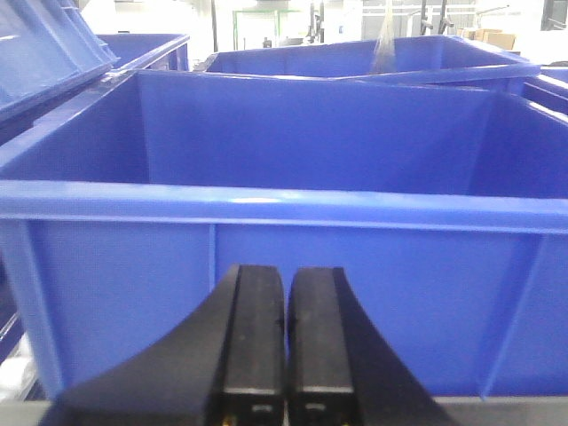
Question: Under 100 centimetres from the camera, the surface at column 137, row 112? Yes or no?
Answer: yes

Question: Need depth of the surface at column 500, row 187 from the camera. I need it in centimetres.
Answer: 51.9 centimetres

Question: Distance of the surface at column 154, row 157 from the lens in centimetres?
Answer: 57.0 centimetres

